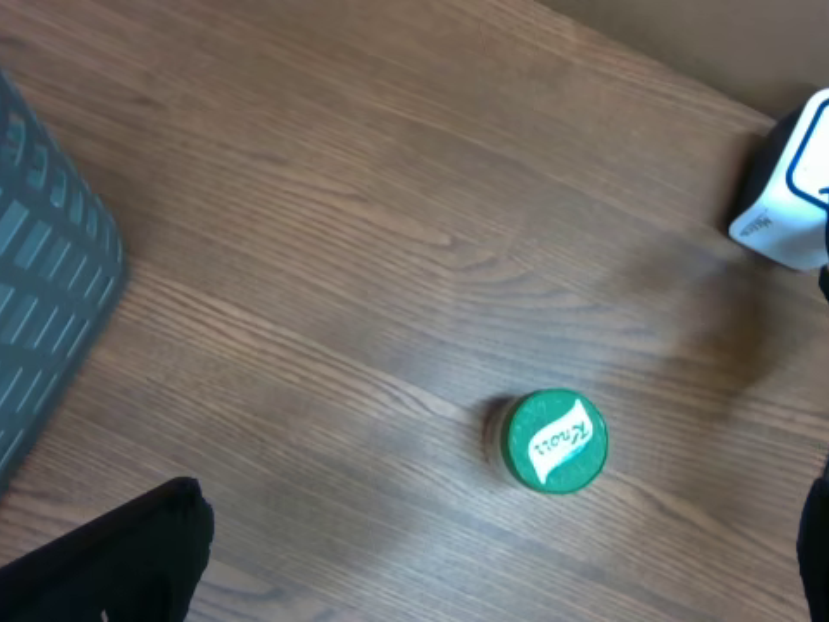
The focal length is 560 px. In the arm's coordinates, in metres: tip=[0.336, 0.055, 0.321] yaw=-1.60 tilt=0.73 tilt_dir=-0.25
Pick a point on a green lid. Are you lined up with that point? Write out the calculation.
Green lid: at (553, 429)
Where the gripper would land if lowered straight down: (389, 469)
Gap right in the picture ≈ 0.096 m
Gap up in the picture ≈ 0.027 m
Picture right, in the arm's axes = (cos(yaw), sin(yaw)) = (cos(-1.60), sin(-1.60)) = (-0.029, -1.000)
Picture up, in the arm's axes = (-sin(yaw), cos(yaw)) = (1.000, -0.029)
Move = gap right * picture right + gap up * picture up = 0.096 * (-0.029, -1.000) + 0.027 * (1.000, -0.029) = (0.024, -0.097) m
Goal = tip + move = (0.336, 0.055) + (0.024, -0.097) = (0.360, -0.042) m
Distance to move = sqrt(0.024^2 + (-0.097)^2) = 0.100 m
Lined up (within 0.02 m)? 0.100 >= 0.02, so no
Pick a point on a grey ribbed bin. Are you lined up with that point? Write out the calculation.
Grey ribbed bin: at (23, 242)
Where the gripper would land if lowered straight down: (389, 469)
Gap right in the picture ≈ -0.180 m
Gap up in the picture ≈ 0.103 m
Picture right, in the arm's axes = (cos(yaw), sin(yaw)) = (cos(-1.60), sin(-1.60)) = (-0.029, -1.000)
Picture up, in the arm's axes = (-sin(yaw), cos(yaw)) = (1.000, -0.029)
Move = gap right * picture right + gap up * picture up = -0.180 * (-0.029, -1.000) + 0.103 * (1.000, -0.029) = (0.108, 0.177) m
Goal = tip + move = (0.336, 0.055) + (0.108, 0.177) = (0.444, 0.232) m
Distance to move = sqrt(0.108^2 + 0.177^2) = 0.207 m
Lined up (within 0.02 m)? 0.207 >= 0.02, so no
